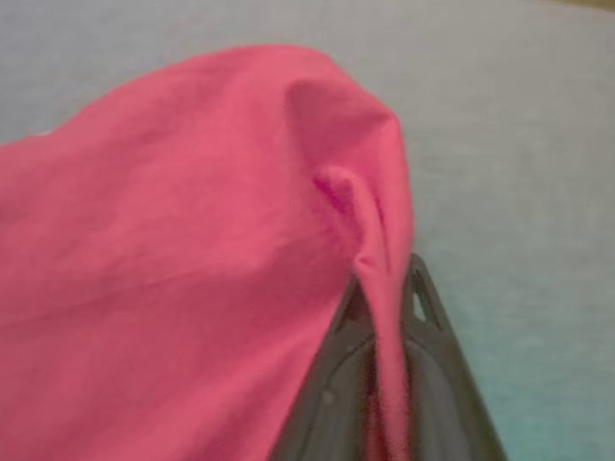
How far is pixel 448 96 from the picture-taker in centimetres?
18.2

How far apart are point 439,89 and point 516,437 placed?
0.468 feet

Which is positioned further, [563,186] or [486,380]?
[563,186]

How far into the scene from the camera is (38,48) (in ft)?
0.696

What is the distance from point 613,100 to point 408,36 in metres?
0.104

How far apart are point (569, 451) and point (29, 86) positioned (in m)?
0.241

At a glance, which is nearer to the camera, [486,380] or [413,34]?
[486,380]

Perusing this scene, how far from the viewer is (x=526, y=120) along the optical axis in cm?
17.2

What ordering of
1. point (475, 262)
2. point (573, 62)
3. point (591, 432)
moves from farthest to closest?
1. point (573, 62)
2. point (475, 262)
3. point (591, 432)

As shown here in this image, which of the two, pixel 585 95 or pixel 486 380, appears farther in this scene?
pixel 585 95

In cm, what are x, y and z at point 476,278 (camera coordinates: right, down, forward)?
(5.6, 1.6, 13.6)

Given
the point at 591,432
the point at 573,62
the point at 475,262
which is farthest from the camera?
the point at 573,62

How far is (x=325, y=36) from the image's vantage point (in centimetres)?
20.9

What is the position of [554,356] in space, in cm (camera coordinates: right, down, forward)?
(7.6, 3.9, 12.1)

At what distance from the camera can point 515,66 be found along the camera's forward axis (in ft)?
0.634

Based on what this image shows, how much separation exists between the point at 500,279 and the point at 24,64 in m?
0.219

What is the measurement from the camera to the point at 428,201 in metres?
0.152

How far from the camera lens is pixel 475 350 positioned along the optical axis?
0.407ft

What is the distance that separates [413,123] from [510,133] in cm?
4.2

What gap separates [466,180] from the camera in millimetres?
157

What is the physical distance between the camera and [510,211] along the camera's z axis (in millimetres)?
148

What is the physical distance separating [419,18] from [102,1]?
0.163m

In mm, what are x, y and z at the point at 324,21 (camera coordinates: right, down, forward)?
(9, -106, 218)
